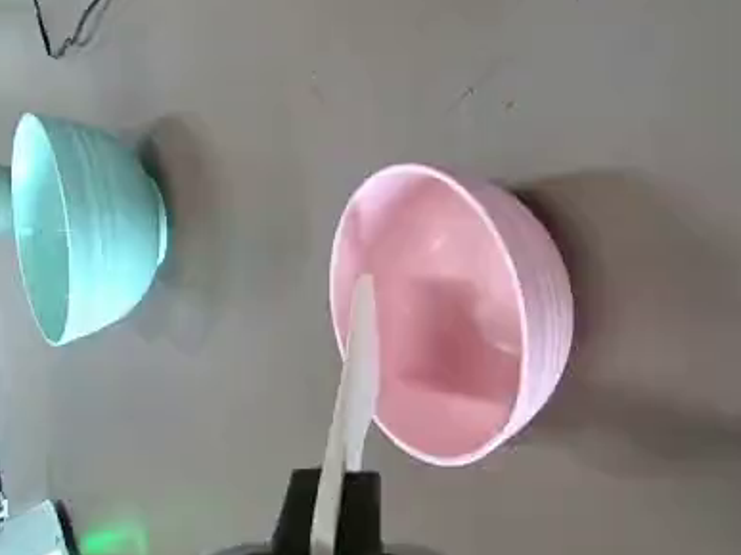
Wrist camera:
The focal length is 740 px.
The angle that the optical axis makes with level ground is 35°.
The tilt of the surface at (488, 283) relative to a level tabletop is 3°.
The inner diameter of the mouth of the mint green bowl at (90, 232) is 0.189 metres.
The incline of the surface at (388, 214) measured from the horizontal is 67°.
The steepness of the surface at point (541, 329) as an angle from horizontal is 75°.
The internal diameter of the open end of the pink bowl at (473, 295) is 0.112 metres.
